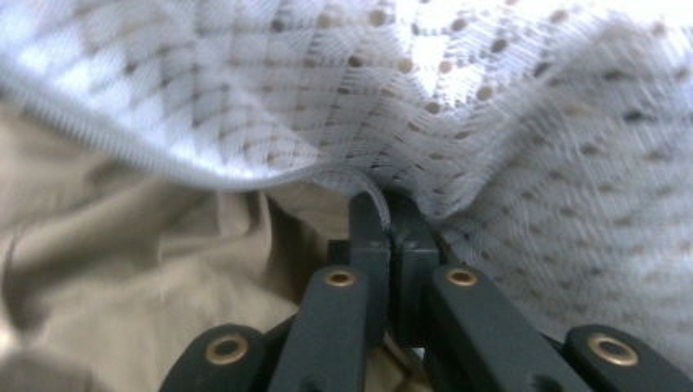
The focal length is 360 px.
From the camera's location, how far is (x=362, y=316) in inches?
2.35

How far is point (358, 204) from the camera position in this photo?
0.097m

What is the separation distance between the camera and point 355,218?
9.0cm

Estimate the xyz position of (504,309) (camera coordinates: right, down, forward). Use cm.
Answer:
(2.7, 1.9, 6.0)

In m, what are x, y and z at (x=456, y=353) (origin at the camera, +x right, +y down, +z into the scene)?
(0.018, 0.026, 0.058)

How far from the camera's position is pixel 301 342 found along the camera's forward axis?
54mm

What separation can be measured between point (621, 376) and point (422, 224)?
0.149ft

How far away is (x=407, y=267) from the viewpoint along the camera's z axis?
0.250 ft

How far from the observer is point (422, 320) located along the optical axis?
0.078 meters

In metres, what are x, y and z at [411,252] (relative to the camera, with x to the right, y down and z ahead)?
(0.014, 0.012, 0.076)

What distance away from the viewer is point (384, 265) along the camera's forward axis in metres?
0.077

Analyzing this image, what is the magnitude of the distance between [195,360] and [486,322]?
46 mm

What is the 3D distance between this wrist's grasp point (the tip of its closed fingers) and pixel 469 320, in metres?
0.057

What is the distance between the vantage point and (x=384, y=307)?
78 millimetres

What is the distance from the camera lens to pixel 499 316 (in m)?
0.059

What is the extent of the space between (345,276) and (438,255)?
0.069ft

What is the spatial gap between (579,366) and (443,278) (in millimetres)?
25
